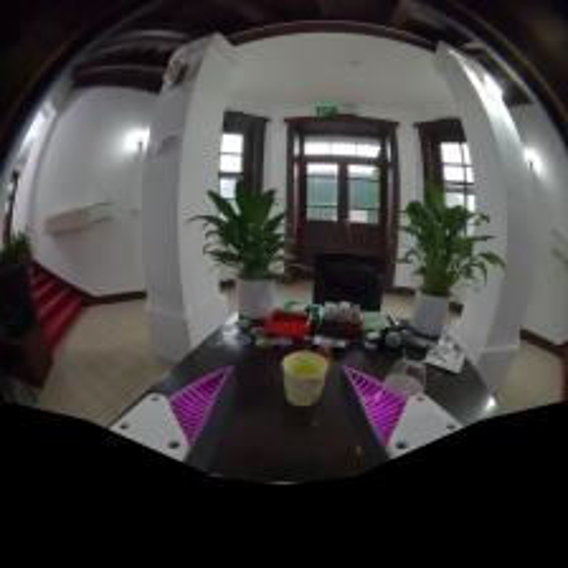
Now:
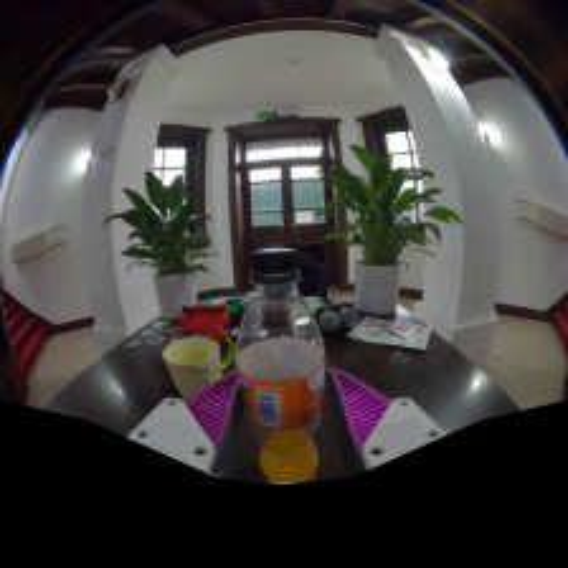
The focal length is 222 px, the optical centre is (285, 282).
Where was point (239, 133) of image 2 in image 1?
[298, 125]
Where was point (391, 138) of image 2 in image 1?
[446, 148]
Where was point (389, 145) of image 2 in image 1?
[443, 155]
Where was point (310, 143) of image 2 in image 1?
[368, 142]
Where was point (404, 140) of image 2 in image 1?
[458, 152]
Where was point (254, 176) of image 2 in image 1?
[312, 169]
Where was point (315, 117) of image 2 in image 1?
[374, 118]
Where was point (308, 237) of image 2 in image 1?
[360, 236]
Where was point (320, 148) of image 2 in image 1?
[378, 149]
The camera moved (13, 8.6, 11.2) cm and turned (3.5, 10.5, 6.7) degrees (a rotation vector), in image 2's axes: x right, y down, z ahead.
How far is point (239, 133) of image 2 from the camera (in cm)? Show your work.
Match in image 1: (298, 125)
Lens distortion: too large to triangulate
Depth ≈ 310.9 cm
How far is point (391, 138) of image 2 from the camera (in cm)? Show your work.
Match in image 1: (446, 148)
Lens distortion: too large to triangulate
Depth ≈ 269.4 cm
